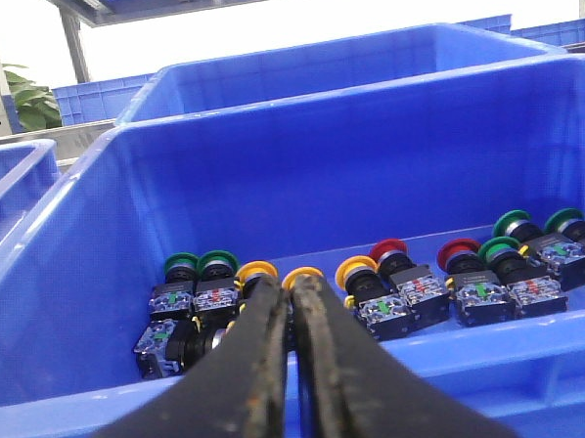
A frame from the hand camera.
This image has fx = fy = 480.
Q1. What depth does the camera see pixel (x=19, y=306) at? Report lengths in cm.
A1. 22.4 cm

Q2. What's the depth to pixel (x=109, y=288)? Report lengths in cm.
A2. 32.7 cm

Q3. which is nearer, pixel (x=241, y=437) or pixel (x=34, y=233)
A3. pixel (x=241, y=437)

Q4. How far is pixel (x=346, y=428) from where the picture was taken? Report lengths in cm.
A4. 5.5 cm

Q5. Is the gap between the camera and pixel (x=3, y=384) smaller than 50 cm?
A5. yes

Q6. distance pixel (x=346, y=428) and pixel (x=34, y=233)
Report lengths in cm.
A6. 24.1 cm

